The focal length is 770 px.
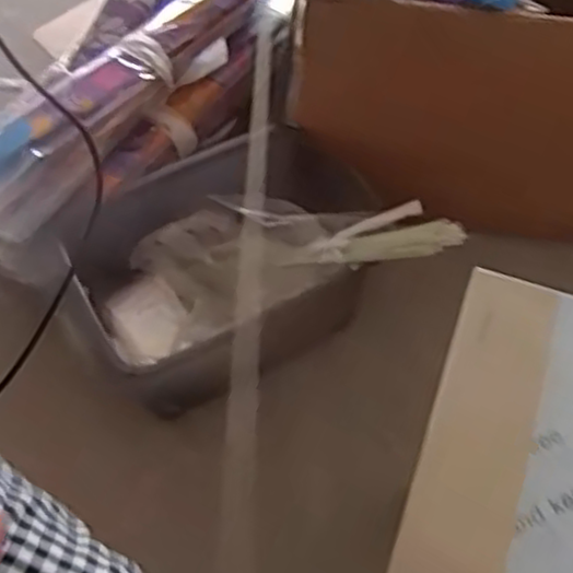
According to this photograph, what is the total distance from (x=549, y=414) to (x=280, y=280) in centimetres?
57.0

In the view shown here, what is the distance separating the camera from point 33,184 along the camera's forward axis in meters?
0.932

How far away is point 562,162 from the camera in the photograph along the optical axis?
102.2 cm

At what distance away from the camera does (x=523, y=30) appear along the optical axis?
82.9 cm

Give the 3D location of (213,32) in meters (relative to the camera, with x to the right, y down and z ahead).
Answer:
(-0.101, -0.355, 1.050)

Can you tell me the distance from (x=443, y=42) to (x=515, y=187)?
28.5 cm

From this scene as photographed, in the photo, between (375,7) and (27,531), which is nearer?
(27,531)

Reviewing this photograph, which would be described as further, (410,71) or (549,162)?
(549,162)

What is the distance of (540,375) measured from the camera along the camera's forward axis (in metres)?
0.531

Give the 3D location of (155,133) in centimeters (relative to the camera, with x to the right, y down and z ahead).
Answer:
(-18.3, -21.3, 106.0)

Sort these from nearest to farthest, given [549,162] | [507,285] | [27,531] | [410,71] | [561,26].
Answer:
[27,531]
[507,285]
[561,26]
[410,71]
[549,162]

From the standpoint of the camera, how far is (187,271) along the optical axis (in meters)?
1.060

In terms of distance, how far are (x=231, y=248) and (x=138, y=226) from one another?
13.3 centimetres

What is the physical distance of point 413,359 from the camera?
3.358 feet

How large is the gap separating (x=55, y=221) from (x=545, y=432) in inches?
25.27

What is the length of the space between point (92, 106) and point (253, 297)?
33.0cm

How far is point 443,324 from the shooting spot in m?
1.027

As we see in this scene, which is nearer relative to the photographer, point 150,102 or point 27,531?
point 27,531

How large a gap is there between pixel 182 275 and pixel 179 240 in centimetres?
4.9

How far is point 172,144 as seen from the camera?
1.075m

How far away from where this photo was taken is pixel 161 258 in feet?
3.476

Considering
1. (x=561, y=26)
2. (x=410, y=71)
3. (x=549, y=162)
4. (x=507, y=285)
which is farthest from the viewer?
(x=549, y=162)

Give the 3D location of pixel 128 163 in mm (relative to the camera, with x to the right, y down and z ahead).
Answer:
(-215, -167, 1032)
